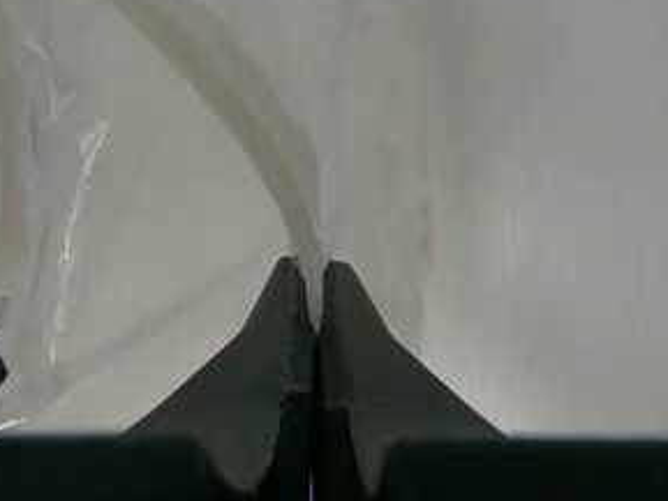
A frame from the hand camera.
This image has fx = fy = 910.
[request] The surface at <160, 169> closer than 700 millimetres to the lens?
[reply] Yes.
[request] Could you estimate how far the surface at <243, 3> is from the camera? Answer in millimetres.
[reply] 446 millimetres.
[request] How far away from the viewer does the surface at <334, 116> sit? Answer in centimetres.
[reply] 44.8 centimetres.
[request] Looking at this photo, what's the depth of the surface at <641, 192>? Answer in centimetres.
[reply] 43.8 centimetres.
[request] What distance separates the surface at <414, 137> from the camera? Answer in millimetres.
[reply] 446 millimetres.
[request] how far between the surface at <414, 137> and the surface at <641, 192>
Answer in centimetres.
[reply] 11.2 centimetres.
